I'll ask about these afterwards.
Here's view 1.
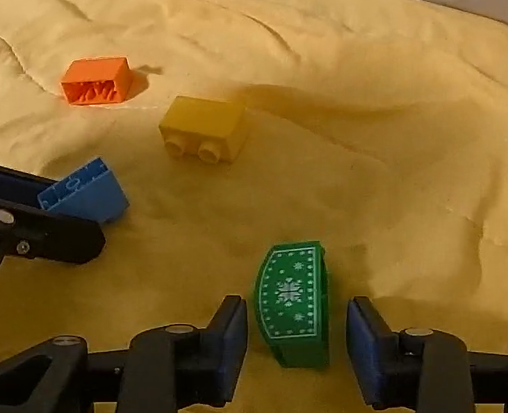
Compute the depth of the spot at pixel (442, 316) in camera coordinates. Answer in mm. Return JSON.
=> {"result_mm": 163}
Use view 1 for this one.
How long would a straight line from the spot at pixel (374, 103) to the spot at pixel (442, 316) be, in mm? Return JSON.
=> {"result_mm": 103}
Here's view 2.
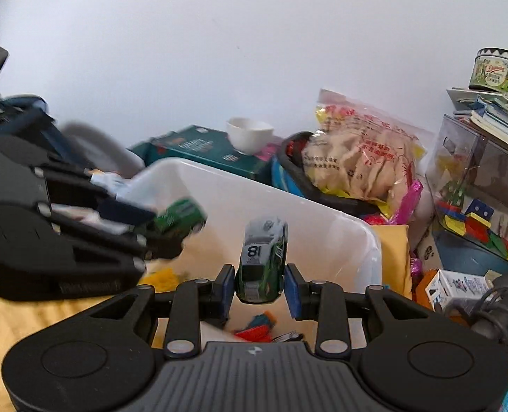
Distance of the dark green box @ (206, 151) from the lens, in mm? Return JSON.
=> {"result_mm": 525}
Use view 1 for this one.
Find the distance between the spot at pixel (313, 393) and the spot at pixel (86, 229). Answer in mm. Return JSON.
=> {"result_mm": 101}
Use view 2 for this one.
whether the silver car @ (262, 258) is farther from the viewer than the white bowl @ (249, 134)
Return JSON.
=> {"result": false}
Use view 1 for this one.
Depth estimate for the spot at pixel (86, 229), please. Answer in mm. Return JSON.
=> {"result_mm": 188}
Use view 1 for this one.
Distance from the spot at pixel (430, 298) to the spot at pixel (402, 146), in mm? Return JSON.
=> {"result_mm": 67}
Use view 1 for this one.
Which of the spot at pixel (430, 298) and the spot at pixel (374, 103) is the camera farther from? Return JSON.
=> {"result": "spot at pixel (374, 103)"}
